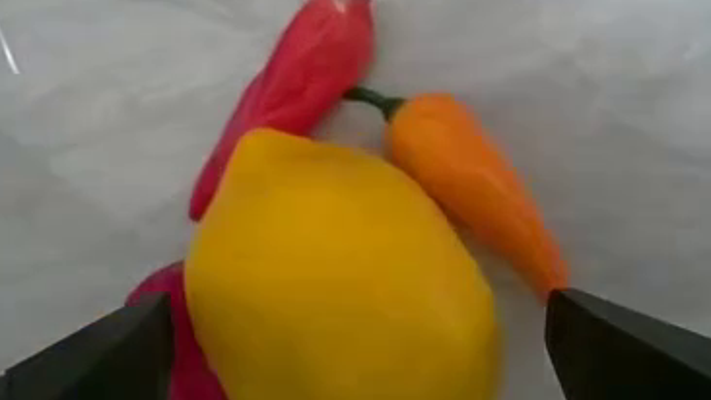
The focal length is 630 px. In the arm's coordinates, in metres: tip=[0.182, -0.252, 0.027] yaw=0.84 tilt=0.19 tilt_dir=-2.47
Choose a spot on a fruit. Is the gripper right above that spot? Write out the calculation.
Fruit: at (338, 313)
Going straight down, the gripper lands at: (358, 322)
Error right in the image ≈ -0.001 m
Error up in the image ≈ 0.012 m
Image right, in the arm's axes = (cos(yaw), sin(yaw)) = (cos(0.84), sin(0.84)) = (0.667, 0.745)
Image up, in the arm's axes = (-sin(yaw), cos(yaw)) = (-0.745, 0.667)
Move = error right × image right + error up × image up = -0.001 × (0.667, 0.745) + 0.012 × (-0.745, 0.667) = (-0.010, 0.007) m
Goal = tip + move = (0.182, -0.252) + (-0.010, 0.007) = (0.172, -0.245) m
Length of the move = √((-0.010)² + 0.007²) = 0.012 m
Lined up (within 0.02 m)? 0.012 < 0.02, so yes
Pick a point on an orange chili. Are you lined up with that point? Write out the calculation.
Orange chili: at (480, 193)
Going straight down, the gripper lands at: (358, 322)
Error right in the image ≈ 0.020 m
Error up in the image ≈ 0.022 m
Image right, in the arm's axes = (cos(yaw), sin(yaw)) = (cos(0.84), sin(0.84)) = (0.667, 0.745)
Image up, in the arm's axes = (-sin(yaw), cos(yaw)) = (-0.745, 0.667)
Move = error right × image right + error up × image up = 0.020 × (0.667, 0.745) + 0.022 × (-0.745, 0.667) = (-0.003, 0.030) m
Goal = tip + move = (0.182, -0.252) + (-0.003, 0.030) = (0.179, -0.222) m
Length of the move = √((-0.003)² + 0.030²) = 0.030 m
Lined up (within 0.02 m)? 0.030 ≥ 0.02, so no
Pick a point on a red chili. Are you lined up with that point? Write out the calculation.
Red chili: at (292, 88)
Going straight down, the gripper lands at: (358, 322)
Error right in the image ≈ -0.015 m
Error up in the image ≈ 0.039 m
Image right, in the arm's axes = (cos(yaw), sin(yaw)) = (cos(0.84), sin(0.84)) = (0.667, 0.745)
Image up, in the arm's axes = (-sin(yaw), cos(yaw)) = (-0.745, 0.667)
Move = error right × image right + error up × image up = -0.015 × (0.667, 0.745) + 0.039 × (-0.745, 0.667) = (-0.039, 0.015) m
Goal = tip + move = (0.182, -0.252) + (-0.039, 0.015) = (0.143, -0.237) m
Length of the move = √((-0.039)² + 0.015²) = 0.042 m
Lined up (within 0.02 m)? 0.042 ≥ 0.02, so no
